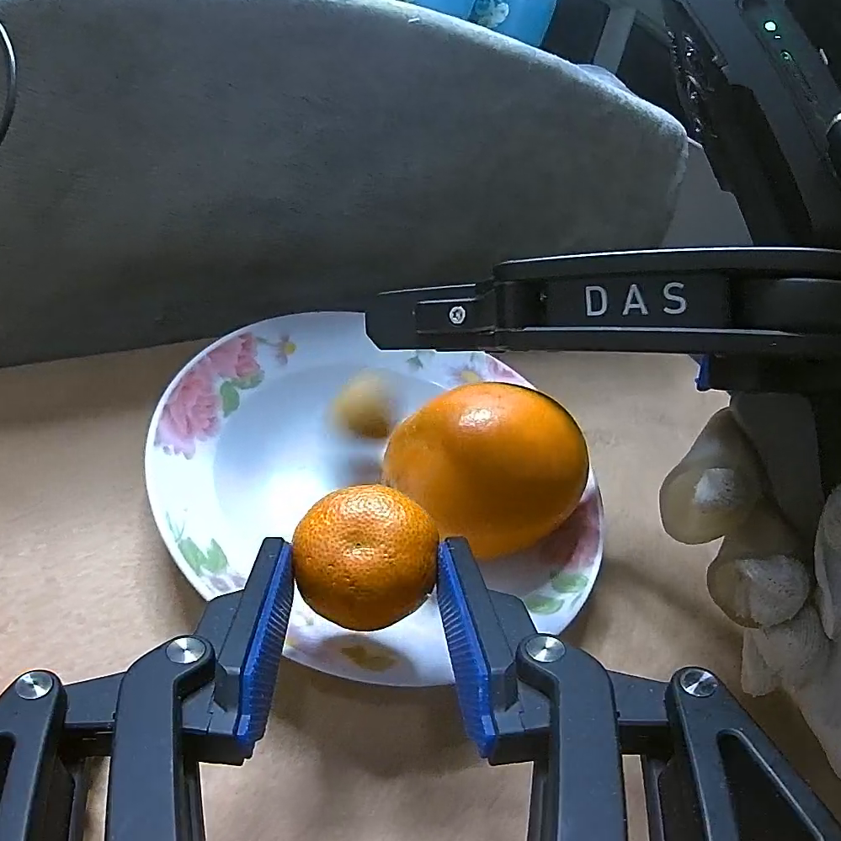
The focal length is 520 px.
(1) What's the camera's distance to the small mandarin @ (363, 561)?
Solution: ~11.0 cm
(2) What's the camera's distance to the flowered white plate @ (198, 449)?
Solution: ~18.8 cm
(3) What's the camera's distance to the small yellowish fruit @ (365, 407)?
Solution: ~23.6 cm
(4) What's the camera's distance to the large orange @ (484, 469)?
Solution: ~16.1 cm
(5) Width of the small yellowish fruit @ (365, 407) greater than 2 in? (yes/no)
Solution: no
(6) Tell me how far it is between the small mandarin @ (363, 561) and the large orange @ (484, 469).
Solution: ~6.5 cm
